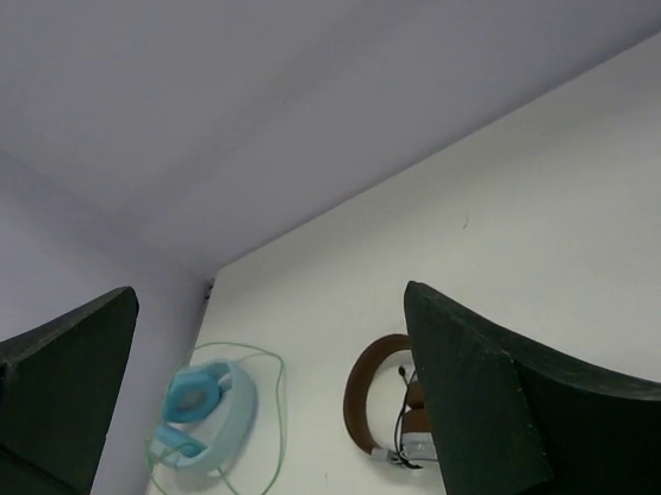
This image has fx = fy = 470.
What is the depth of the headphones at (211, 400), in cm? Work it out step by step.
Actual size ≈ 17.9 cm
Endpoints: (189, 470), (224, 361)
Apparent size = √((224 - 189)² + (470 - 361)²) = 114 px
Distance = focal length · actual size / apparent size = 470 · 17.9 / 114 = 73.8 cm
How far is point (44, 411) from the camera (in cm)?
9.4
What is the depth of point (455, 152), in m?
0.763
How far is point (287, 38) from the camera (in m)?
0.698
